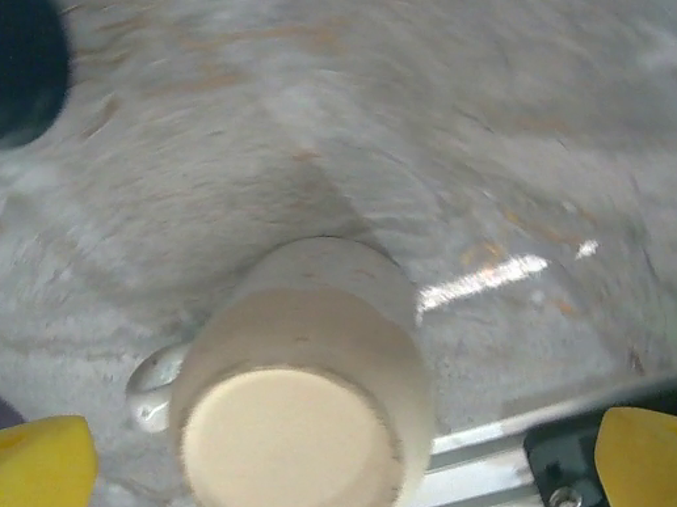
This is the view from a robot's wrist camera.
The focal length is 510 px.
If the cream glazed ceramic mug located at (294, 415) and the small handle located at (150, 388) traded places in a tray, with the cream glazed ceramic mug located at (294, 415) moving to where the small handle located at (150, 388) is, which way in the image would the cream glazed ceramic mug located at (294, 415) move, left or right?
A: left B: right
A
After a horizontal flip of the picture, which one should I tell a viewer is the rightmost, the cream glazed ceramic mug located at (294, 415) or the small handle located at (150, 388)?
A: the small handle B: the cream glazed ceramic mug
A
